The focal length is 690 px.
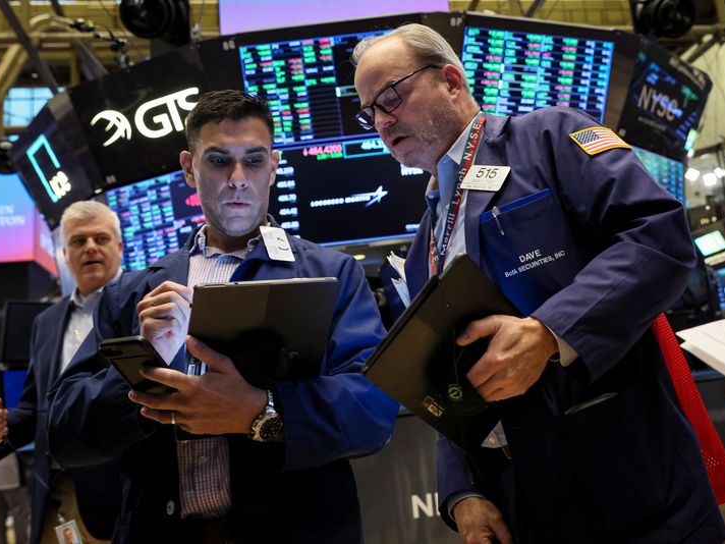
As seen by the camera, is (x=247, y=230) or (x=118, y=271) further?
(x=118, y=271)

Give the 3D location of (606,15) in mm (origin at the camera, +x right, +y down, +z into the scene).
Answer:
(3965, -4163, 11123)

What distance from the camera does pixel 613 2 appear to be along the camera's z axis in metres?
11.2

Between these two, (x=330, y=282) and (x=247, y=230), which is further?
(x=247, y=230)

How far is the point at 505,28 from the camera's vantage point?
13.8 feet

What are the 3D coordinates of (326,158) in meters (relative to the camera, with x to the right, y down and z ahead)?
(-0.22, -0.68, 4.13)

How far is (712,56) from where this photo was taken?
1412 cm

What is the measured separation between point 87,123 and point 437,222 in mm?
3364

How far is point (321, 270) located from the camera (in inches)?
74.5

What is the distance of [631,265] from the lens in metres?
1.31

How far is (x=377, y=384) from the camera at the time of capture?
1.35 metres

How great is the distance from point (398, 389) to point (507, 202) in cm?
51

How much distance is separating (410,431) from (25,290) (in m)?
10.4

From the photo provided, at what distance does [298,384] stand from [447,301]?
0.48 metres

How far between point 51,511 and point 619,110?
413cm

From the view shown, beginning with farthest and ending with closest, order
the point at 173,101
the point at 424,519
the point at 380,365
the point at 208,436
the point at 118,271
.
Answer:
the point at 173,101
the point at 118,271
the point at 424,519
the point at 208,436
the point at 380,365

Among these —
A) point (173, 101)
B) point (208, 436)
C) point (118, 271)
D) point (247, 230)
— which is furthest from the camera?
point (173, 101)

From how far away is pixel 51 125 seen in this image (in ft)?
15.2

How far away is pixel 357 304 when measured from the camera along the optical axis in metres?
1.82

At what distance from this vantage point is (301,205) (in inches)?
162

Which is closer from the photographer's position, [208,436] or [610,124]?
[208,436]

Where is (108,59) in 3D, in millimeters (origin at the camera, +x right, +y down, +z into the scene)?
(-4741, -3962, 12811)

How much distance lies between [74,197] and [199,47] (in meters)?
1.40
